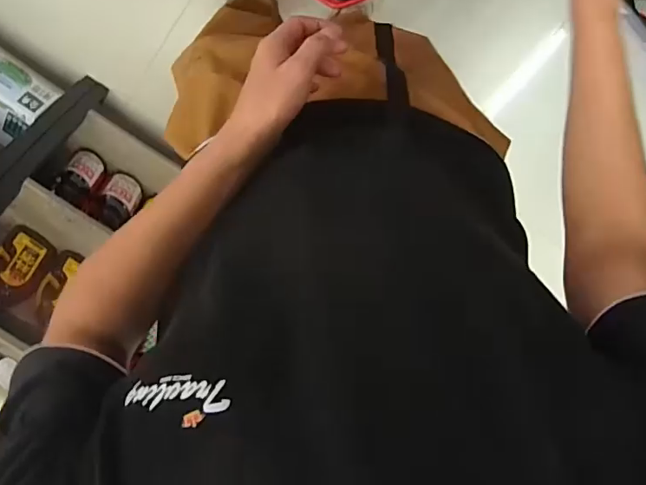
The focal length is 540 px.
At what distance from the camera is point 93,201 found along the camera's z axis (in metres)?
1.185

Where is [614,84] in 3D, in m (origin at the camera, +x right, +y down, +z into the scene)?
(0.237, -0.120, 0.374)

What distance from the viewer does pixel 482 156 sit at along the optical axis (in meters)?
0.496

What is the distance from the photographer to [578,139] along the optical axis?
405 millimetres

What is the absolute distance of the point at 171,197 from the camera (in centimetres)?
39.8

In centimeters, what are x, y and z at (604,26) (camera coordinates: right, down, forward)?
(22.8, -16.5, 36.1)

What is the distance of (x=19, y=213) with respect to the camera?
0.947 m

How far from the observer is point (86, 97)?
3.942 ft

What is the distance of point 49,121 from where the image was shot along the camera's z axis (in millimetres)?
1050

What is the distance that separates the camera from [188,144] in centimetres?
56.5

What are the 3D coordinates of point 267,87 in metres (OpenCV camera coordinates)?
(-0.045, -0.125, 0.421)

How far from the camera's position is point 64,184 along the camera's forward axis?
1.143 metres
